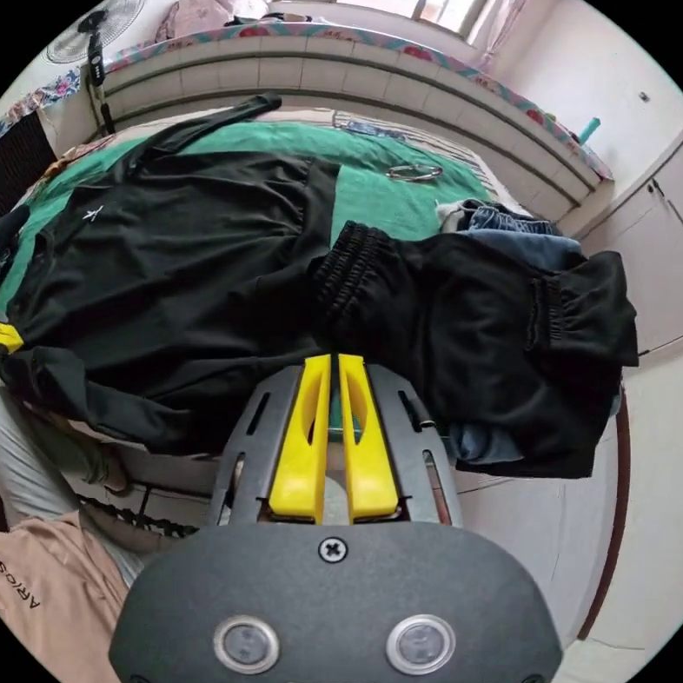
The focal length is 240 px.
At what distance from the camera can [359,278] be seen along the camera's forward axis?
32.9 centimetres

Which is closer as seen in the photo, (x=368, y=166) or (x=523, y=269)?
(x=523, y=269)

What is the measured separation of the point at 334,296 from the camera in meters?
0.310

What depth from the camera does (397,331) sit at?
0.320 metres

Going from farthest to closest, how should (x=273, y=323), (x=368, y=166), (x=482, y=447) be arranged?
(x=368, y=166) → (x=273, y=323) → (x=482, y=447)

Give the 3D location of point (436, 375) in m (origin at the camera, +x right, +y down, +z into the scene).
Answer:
(0.128, 0.044, 0.310)

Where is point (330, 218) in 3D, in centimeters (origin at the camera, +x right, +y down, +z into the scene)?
(-2.0, -22.4, 41.7)

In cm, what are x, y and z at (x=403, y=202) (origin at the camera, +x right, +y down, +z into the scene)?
(13.6, -31.2, 48.8)

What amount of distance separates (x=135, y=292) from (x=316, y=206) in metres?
0.340

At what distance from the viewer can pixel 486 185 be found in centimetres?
62.3

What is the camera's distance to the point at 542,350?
276mm

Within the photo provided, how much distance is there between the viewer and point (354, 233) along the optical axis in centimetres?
35.4

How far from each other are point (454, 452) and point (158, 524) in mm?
549

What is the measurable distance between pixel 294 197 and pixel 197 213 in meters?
0.185

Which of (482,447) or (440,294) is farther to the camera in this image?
(440,294)

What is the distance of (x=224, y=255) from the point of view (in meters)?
0.336

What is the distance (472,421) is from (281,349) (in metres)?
0.256

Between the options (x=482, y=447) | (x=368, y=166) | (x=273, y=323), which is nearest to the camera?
(x=482, y=447)

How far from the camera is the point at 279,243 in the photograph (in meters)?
0.357

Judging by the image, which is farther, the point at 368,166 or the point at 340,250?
the point at 368,166

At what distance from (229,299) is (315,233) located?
18.0 cm

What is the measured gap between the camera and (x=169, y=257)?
0.341 meters

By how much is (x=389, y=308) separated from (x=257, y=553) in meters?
0.310
